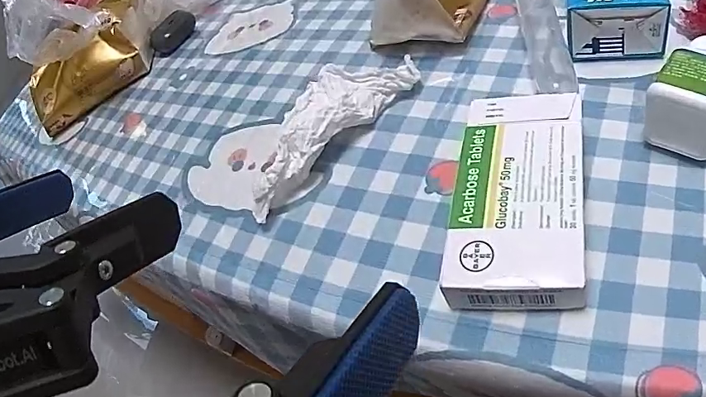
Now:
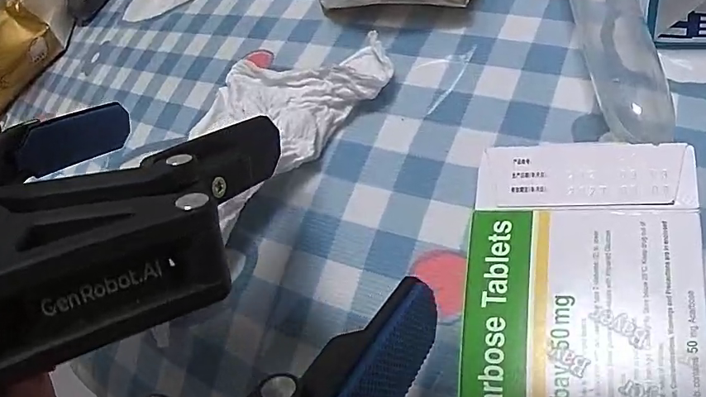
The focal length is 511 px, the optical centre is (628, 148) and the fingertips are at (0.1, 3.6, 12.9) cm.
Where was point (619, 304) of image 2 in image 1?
[536, 160]
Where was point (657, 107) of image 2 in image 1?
[571, 89]
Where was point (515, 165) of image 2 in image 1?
[488, 106]
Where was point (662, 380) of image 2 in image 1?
[555, 192]
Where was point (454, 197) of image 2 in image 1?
[455, 136]
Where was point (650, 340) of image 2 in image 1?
[550, 175]
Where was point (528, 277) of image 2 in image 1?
[491, 151]
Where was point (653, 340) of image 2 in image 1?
[552, 175]
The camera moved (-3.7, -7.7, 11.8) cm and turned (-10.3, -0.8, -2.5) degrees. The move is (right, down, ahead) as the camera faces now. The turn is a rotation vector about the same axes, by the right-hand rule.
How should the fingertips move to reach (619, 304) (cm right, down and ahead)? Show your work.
Same point in image 1: (536, 160)
Lens distortion: small
Without the rotation = (536, 160) rotated by (10.3, 0.8, 2.5) degrees = (544, 64)
Shift in y = 64 - 304 = -240 px
Pixels from centre = 64 - 148 = -84 px
Depth = (focal length · move down - pixels from centre · move ahead) / shift = (511 · (-7.7) - (-84) · 11.8) / (-240) = (-3934.7 - (-991.2)) / (-240) = -2943.5 / (-240) = 12.3 cm
Right of the camera = (x - centre x) · depth / focal length = (619 - 628) · 12.3 / 511 = -0.2 cm
Down from the camera = (y - centre y) · depth / focal length = (304 - 148) · 12.3 / 511 = 3.8 cm
From the fingertips = (right, down, depth) - fingertips = (-0.2, 3.8, 12.3) - (0.1, 3.6, 12.9) = (-0.3, 0.2, -0.6) cm
Between the fingers? yes
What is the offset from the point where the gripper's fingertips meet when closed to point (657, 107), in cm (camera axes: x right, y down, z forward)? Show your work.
Same point in image 1: (571, 89)
Lens distortion: small
Without the rotation = (571, 89) rotated by (10.3, 0.8, 2.5) degrees = (581, -9)
Shift in y = -9 - 107 = -116 px
Pixels from centre = -9 - 148 = -157 px
Depth = (focal length · move down - pixels from centre · move ahead) / shift = (511 · (-7.7) - (-157) · 11.8) / (-116) = (-3934.7 - (-1852.6)) / (-116) = -2082.1 / (-116) = 17.9 cm
Right of the camera = (x - centre x) · depth / focal length = (657 - 628) · 17.9 / 511 = 1.0 cm
Down from the camera = (y - centre y) · depth / focal length = (107 - 148) · 17.9 / 511 = -1.4 cm
From the fingertips = (right, down, depth) - fingertips = (1.0, -1.4, 17.9) - (0.1, 3.6, 12.9) = (0.9, -5.0, 5.0) cm
Between the fingers? no
